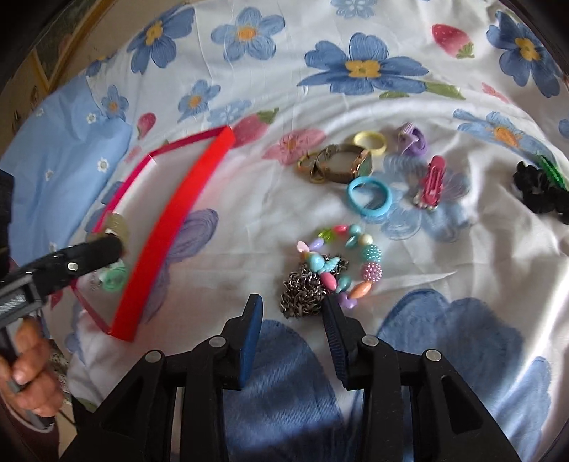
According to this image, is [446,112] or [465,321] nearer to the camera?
[465,321]

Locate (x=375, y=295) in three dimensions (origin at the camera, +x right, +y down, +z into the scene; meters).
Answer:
(0.050, 0.030, 0.117)

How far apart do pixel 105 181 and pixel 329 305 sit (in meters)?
0.77

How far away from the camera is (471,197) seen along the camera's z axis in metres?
0.14

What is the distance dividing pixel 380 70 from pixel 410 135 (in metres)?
0.30

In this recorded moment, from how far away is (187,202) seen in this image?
8.55 inches

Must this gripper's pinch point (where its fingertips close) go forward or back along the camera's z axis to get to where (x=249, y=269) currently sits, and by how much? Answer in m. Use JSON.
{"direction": "forward", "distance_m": 0.027}

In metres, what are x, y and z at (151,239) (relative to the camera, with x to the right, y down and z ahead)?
(-0.128, -0.004, 0.176)

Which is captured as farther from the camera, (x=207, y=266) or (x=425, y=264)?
(x=207, y=266)

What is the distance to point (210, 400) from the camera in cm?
4.9

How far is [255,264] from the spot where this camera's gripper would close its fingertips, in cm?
4.3

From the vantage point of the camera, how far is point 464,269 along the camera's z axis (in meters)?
0.11

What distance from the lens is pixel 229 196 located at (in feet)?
0.73

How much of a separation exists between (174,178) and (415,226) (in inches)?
12.37

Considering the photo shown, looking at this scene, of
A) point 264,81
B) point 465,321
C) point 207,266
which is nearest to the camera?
point 465,321

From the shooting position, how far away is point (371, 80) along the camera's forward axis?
1.040ft

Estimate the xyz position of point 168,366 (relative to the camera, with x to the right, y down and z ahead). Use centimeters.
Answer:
(-4.6, 4.7, 6.5)

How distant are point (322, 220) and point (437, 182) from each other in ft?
0.36

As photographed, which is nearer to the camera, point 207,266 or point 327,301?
point 327,301

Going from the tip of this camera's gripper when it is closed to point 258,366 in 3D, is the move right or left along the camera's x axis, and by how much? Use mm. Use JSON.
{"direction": "left", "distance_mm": 18}

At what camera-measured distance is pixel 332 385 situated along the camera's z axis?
8.8 cm

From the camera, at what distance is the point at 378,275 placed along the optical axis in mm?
124

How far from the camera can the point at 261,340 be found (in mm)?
121

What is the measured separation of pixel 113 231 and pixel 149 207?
180 mm

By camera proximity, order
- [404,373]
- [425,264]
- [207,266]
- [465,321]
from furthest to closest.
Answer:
[207,266] → [425,264] → [465,321] → [404,373]

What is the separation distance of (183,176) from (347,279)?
267 mm

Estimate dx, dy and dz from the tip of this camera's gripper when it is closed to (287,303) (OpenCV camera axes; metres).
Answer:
(-0.002, 0.000, 0.001)
